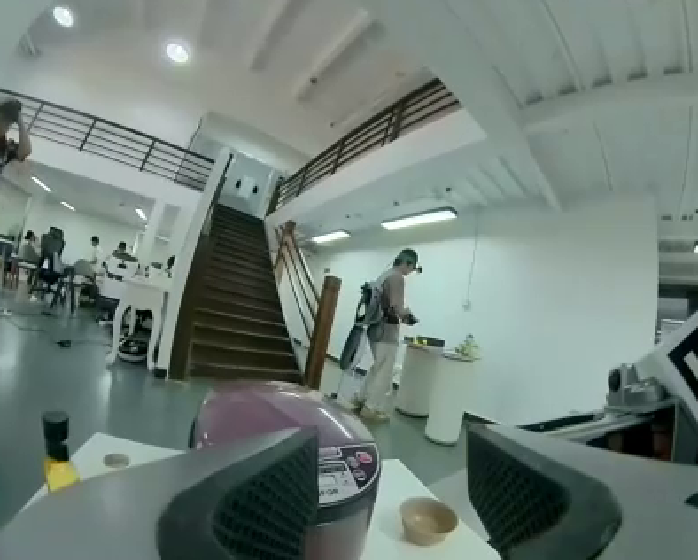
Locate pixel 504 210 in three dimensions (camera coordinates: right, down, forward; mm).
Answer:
(1798, -864, 2782)

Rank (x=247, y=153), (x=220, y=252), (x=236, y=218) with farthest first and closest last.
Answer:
1. (x=247, y=153)
2. (x=236, y=218)
3. (x=220, y=252)

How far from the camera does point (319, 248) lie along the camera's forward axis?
627.3 cm

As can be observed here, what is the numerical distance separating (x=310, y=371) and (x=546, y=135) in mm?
3155

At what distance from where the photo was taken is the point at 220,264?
4.031 meters

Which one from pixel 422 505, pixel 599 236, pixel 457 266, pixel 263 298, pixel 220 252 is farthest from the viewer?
pixel 220 252

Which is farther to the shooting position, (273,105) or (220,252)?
(273,105)

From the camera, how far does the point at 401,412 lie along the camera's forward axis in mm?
2543

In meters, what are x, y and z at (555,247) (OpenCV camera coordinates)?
(2.051, -0.370, 2.198)

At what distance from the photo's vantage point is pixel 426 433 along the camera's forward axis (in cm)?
195.7

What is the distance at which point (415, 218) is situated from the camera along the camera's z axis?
121.43 inches

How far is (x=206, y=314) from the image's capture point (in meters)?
3.008

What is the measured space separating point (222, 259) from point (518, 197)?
4.261 metres

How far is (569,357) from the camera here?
184.3cm

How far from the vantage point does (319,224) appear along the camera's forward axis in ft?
17.014

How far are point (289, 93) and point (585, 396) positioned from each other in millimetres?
8544

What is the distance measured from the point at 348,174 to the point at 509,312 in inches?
100.31

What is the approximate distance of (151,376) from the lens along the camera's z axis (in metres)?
2.017

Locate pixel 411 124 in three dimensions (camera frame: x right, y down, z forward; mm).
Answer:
(664, -1783, 2776)

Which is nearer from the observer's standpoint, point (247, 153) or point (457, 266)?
point (457, 266)

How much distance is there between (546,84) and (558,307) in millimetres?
1912

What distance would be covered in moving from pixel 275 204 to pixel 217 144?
262.4cm

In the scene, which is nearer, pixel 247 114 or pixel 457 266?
pixel 457 266
